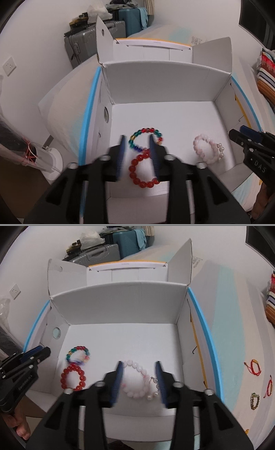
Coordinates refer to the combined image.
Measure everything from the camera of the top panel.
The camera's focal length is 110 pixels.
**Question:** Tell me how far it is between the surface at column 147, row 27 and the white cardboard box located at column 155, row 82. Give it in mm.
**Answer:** Estimated: 983 mm.

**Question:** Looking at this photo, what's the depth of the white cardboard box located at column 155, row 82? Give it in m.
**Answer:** The white cardboard box located at column 155, row 82 sits about 0.222 m away.

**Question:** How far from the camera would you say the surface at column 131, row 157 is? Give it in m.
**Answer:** Depth: 0.199 m.

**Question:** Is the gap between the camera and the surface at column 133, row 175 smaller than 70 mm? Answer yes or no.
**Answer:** no

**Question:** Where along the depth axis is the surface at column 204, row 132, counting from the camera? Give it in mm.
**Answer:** Looks like 226 mm.

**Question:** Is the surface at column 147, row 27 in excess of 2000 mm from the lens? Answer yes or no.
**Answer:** no

